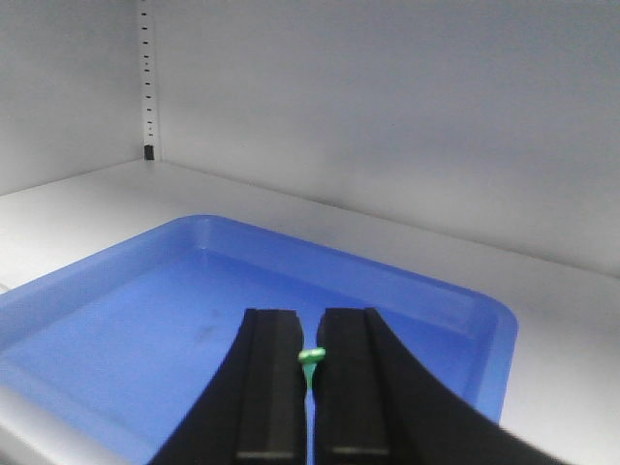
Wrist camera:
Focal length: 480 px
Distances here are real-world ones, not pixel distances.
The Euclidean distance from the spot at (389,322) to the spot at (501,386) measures 115 millimeters.
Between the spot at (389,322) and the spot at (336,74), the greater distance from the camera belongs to the spot at (336,74).
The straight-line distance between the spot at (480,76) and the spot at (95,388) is 459 millimeters.
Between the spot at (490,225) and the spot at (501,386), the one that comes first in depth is the spot at (501,386).
